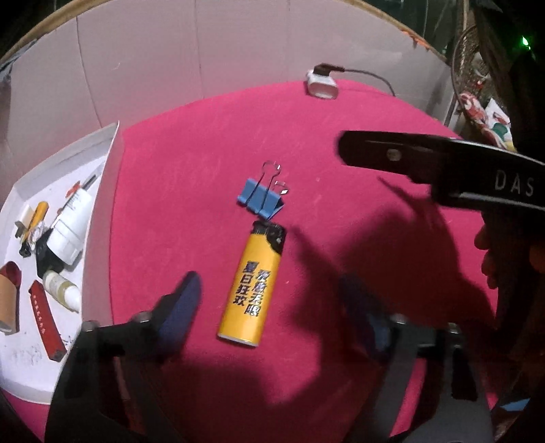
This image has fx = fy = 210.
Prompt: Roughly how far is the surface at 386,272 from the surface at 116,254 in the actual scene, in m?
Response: 0.208 m

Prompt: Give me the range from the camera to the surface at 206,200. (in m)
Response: 0.171 m

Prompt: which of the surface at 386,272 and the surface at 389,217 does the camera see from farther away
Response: the surface at 389,217

